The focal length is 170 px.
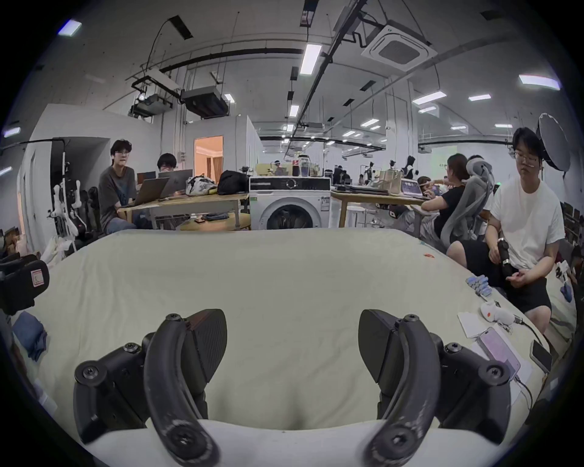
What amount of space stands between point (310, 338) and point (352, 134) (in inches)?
346.14

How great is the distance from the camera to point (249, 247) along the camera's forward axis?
2.306 ft

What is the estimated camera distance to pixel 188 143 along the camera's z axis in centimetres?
481.3

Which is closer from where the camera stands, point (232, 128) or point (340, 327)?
point (340, 327)

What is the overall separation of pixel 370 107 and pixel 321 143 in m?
2.837

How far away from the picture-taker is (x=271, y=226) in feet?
4.171

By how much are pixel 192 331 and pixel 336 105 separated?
942.9 centimetres

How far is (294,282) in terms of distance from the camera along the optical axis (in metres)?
0.462

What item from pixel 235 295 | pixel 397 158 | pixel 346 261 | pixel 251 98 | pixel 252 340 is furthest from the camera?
pixel 251 98

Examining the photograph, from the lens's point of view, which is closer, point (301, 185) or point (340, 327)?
point (340, 327)

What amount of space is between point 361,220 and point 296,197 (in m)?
1.435

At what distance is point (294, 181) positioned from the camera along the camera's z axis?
1.159m

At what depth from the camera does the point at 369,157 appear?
6.907m

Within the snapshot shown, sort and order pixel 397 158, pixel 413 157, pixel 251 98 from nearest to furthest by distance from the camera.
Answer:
pixel 413 157, pixel 397 158, pixel 251 98

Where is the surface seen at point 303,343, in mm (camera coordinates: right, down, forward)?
(21, 198, 274)

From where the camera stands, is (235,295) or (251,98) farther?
(251,98)

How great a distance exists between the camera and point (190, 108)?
143.32 inches

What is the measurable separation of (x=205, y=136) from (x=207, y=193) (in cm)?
539.1

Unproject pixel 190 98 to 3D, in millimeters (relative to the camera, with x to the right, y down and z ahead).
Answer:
(-2832, -3769, 3281)

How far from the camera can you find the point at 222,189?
109.8 cm

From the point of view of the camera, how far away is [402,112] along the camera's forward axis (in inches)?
171.99

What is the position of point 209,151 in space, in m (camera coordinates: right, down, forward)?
(-2.962, -2.935, 5.299)

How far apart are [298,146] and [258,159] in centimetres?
195.0
